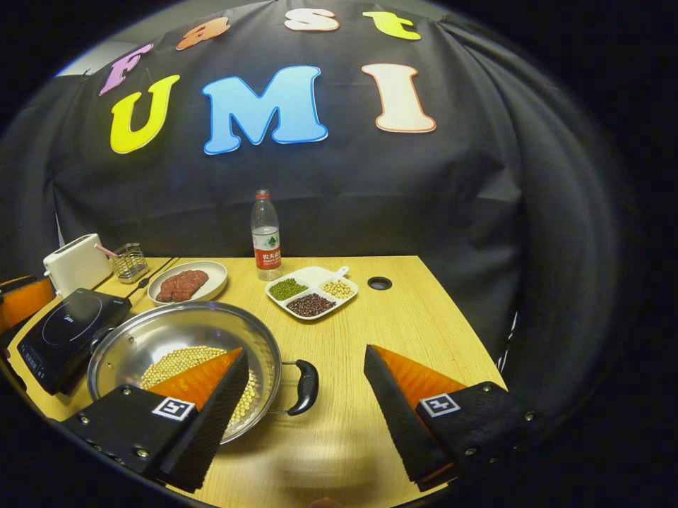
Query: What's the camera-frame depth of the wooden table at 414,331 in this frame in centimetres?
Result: 34.0 cm
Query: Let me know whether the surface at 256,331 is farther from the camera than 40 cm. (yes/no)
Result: no
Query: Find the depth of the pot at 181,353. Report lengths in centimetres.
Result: 25.1 cm
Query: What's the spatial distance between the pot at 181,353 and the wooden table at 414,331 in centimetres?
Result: 37.4 cm
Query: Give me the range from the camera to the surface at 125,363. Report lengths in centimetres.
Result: 17.5 cm
